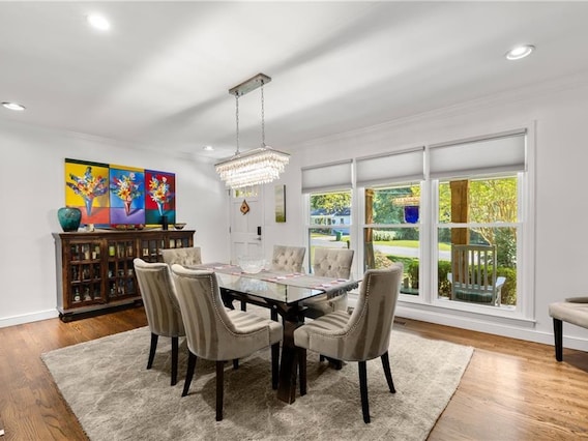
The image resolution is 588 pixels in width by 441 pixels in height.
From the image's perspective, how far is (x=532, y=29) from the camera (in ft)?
6.65

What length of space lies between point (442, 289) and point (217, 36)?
3575 mm

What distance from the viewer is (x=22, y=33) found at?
80.1 inches

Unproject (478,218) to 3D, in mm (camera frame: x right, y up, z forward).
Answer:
(2118, 19, 3459)

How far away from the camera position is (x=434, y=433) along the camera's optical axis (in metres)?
1.80

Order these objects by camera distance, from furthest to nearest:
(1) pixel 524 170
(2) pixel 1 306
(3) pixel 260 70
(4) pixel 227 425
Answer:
(2) pixel 1 306
(1) pixel 524 170
(3) pixel 260 70
(4) pixel 227 425

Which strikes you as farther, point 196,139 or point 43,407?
point 196,139

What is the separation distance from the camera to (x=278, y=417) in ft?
6.34

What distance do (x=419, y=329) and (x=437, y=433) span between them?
5.75ft

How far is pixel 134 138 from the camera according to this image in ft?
14.9

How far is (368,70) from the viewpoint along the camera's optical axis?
256 cm

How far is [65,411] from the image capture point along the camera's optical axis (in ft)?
6.80

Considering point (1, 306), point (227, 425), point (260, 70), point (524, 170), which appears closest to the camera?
point (227, 425)

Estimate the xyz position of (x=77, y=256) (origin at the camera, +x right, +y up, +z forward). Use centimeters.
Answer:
(-282, -46, 402)

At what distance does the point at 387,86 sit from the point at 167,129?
290 cm

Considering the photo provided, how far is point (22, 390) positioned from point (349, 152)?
416 cm

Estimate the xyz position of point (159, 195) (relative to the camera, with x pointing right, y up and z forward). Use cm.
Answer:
(-226, 43, 519)

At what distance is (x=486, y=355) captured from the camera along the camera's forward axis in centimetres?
277

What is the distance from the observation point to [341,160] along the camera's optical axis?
444 cm

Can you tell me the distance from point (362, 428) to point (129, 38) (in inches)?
115

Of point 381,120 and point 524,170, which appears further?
point 381,120

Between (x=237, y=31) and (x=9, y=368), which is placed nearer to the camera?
(x=237, y=31)

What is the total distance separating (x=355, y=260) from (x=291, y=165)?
1.91 meters
